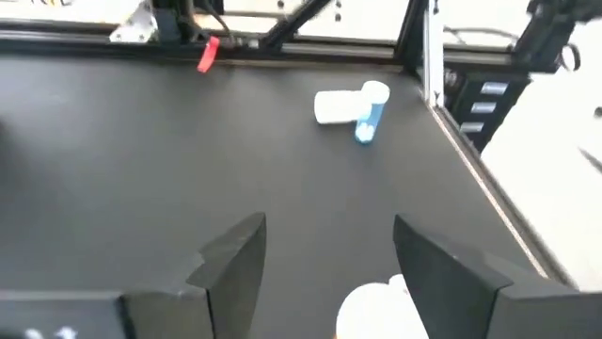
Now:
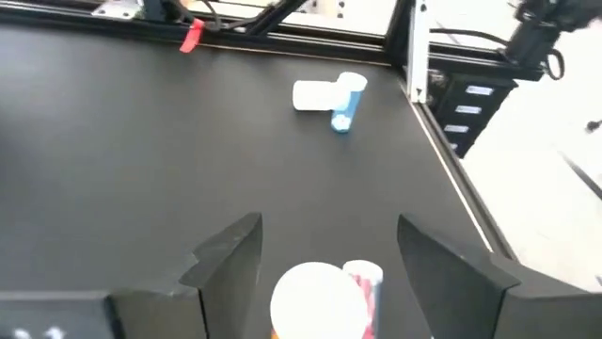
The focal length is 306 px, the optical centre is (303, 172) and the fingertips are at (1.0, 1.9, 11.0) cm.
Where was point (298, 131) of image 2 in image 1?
[321, 144]
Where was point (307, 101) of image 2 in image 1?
[328, 113]
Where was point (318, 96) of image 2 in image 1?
[338, 107]
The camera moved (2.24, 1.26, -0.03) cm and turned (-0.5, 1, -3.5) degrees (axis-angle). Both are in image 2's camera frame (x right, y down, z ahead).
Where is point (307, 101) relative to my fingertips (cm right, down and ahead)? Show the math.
Same point in image 1: (328, 113)
Lens distortion: small
Without the rotation = (328, 113) rotated by (0.5, -1, 3.5) degrees = (326, 112)
Shift in x = 326 - 307 = 19 px
Pixels from centre = 326 - 303 = 23 px
Depth = (focal length * move right - pixels from centre * move ahead) / shift = (306 * 2.24 - 23 * (-0.03)) / 19 = (685.44 - (-0.69)) / 19 = 686.13 / 19 = 36.1 cm
Right of the camera = (x - centre x) * depth / focal length = (307 - 303) * 36.1 / 306 = 0.5 cm
Down from the camera = (y - centre y) * depth / focal length = (101 - 172) * 36.1 / 306 = -8.4 cm
Offset = (right, down, depth) - fingertips = (0.5, -8.4, 36.1) - (1.0, 1.9, 11.0) = (-0.5, -10.3, 25.1) cm
Would the fingertips close on that exact spot? no
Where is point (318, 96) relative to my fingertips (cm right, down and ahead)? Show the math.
Same point in image 1: (338, 107)
Lens distortion: small
Without the rotation = (338, 107) rotated by (0.5, -1, 3.5) degrees = (337, 106)
Shift in x = 337 - 318 = 19 px
Pixels from centre = 337 - 303 = 34 px
Depth = (focal length * move right - pixels from centre * move ahead) / shift = (306 * 2.24 - 34 * (-0.03)) / 19 = (685.44 - (-1.02)) / 19 = 686.46 / 19 = 36.1 cm
Right of the camera = (x - centre x) * depth / focal length = (318 - 303) * 36.1 / 306 = 1.8 cm
Down from the camera = (y - centre y) * depth / focal length = (96 - 172) * 36.1 / 306 = -9.0 cm
Offset = (right, down, depth) - fingertips = (1.8, -9.0, 36.1) - (1.0, 1.9, 11.0) = (0.8, -10.9, 25.1) cm
Would the fingertips close on that exact spot? no
